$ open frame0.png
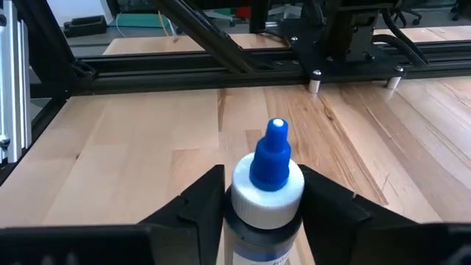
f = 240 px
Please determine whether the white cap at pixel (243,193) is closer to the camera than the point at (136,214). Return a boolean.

true

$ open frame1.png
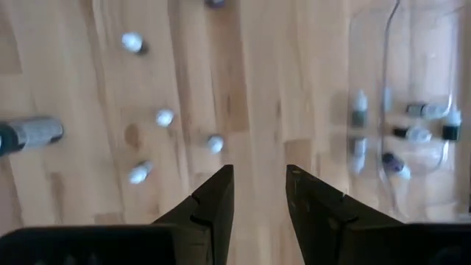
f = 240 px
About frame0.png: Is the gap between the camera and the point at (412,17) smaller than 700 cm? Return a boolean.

true

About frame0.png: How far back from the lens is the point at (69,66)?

27.6 cm

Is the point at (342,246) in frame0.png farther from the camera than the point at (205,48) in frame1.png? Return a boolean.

false

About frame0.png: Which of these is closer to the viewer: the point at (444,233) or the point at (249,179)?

the point at (444,233)

